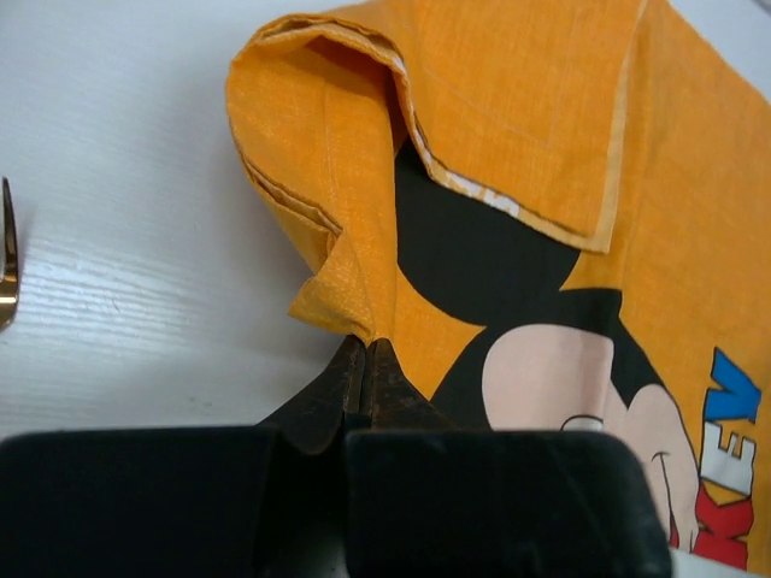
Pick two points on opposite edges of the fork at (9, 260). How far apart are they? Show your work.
True span: about 5.2 cm
Edge pixels: (9, 189), (9, 324)
Span in the image = 324 - 189 = 135 px
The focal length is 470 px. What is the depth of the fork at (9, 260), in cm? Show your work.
Depth = focal length * true span / span in the image = 470 * 5.2 / 135 = 18.1 cm
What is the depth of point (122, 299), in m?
0.20
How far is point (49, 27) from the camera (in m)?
0.20
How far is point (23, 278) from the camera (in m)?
0.18
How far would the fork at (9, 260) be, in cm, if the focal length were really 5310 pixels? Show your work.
Depth = focal length * true span / span in the image = 5310 * 5.2 / 135 = 204.5 cm
